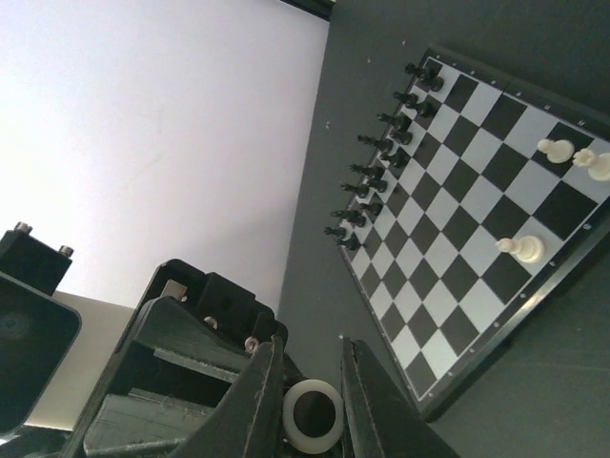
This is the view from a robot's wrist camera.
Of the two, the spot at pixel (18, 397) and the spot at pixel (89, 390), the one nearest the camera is the spot at pixel (18, 397).
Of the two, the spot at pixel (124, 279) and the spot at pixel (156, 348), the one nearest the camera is the spot at pixel (156, 348).
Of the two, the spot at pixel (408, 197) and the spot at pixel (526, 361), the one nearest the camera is the spot at pixel (526, 361).
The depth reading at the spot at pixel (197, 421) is 4.3 inches.
